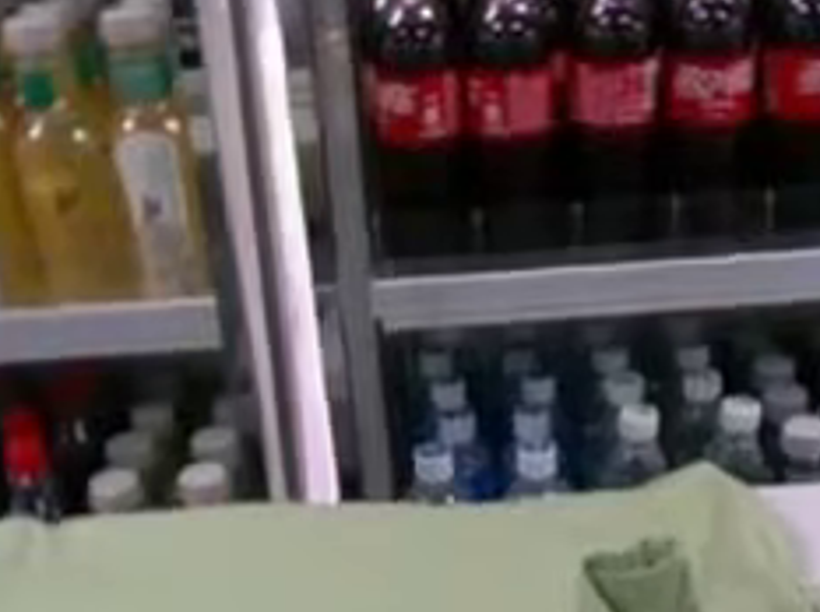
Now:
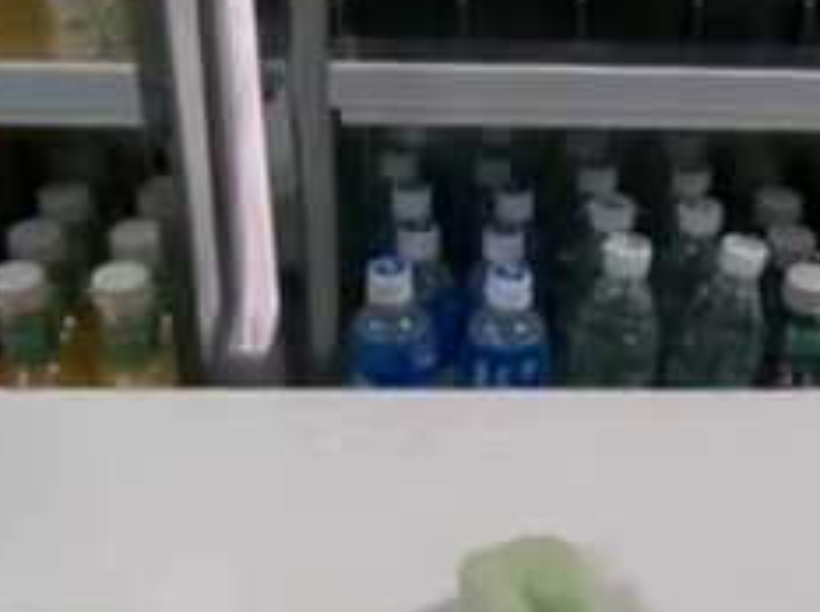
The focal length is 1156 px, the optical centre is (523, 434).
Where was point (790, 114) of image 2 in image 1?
[764, 290]
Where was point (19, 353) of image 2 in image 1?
hidden
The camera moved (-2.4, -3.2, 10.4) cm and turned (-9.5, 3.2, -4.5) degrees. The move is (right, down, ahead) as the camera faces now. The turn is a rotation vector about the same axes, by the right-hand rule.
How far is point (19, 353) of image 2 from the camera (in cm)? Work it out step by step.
In image 1: hidden, so can't triangulate
Estimated depth ≈ 80.1 cm
